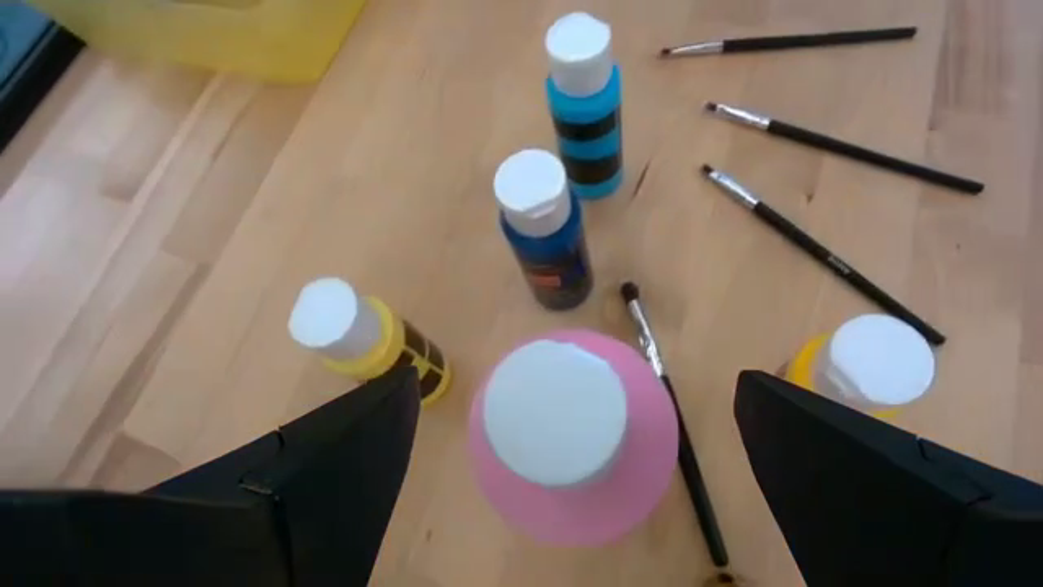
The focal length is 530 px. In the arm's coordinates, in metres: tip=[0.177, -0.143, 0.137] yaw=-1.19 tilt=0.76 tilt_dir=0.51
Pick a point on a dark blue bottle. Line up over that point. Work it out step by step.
Dark blue bottle: pixel (541, 229)
Spot straight below the gripper: (575, 390)
Gap right in the picture ≈ -0.013 m
Gap up in the picture ≈ 0.077 m
Picture right, in the arm's axes = (cos(yaw), sin(yaw)) = (cos(-1.19), sin(-1.19)) = (0.372, -0.928)
Picture up, in the arm's axes = (-sin(yaw), cos(yaw)) = (0.928, 0.372)
Move = gap right × picture right + gap up × picture up = -0.013 × (0.372, -0.928) + 0.077 × (0.928, 0.372) = (0.067, 0.041) m
Target = tip + move = (0.177, -0.143) + (0.067, 0.041) = (0.244, -0.102) m
Distance to move = √(0.067² + 0.041²) = 0.079 m
Lined up before the move (within 0.02 m)? 0.079 ≥ 0.02, so no
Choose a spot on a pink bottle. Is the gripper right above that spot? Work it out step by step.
Pink bottle: pixel (569, 432)
Spot straight below the gripper: (575, 390)
Gap right in the picture ≈ -0.001 m
Gap up in the picture ≈ -0.010 m
Picture right, in the arm's axes = (cos(yaw), sin(yaw)) = (cos(-1.19), sin(-1.19)) = (0.372, -0.928)
Picture up, in the arm's axes = (-sin(yaw), cos(yaw)) = (0.928, 0.372)
Move = gap right × picture right + gap up × picture up = -0.001 × (0.372, -0.928) + (-0.010) × (0.928, 0.372) = (-0.010, -0.003) m
Target = tip + move = (0.177, -0.143) + (-0.010, -0.003) = (0.167, -0.146) m
Distance to move = √((-0.010)² + (-0.003)²) = 0.010 m
Lined up (within 0.02 m)? 0.010 < 0.02, so yes
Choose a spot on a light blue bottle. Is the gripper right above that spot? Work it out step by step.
Light blue bottle: pixel (582, 100)
Spot straight below the gripper: (575, 390)
Gap right in the picture ≈ 0.006 m
Gap up in the picture ≈ 0.143 m
Picture right, in the arm's axes = (cos(yaw), sin(yaw)) = (cos(-1.19), sin(-1.19)) = (0.372, -0.928)
Picture up, in the arm's axes = (-sin(yaw), cos(yaw)) = (0.928, 0.372)
Move = gap right × picture right + gap up × picture up = 0.006 × (0.372, -0.928) + 0.143 × (0.928, 0.372) = (0.135, 0.048) m
Target = tip + move = (0.177, -0.143) + (0.135, 0.048) = (0.312, -0.095) m
Distance to move = √(0.135² + 0.048²) = 0.143 m
Lined up (within 0.02 m)? 0.143 ≥ 0.02, so no
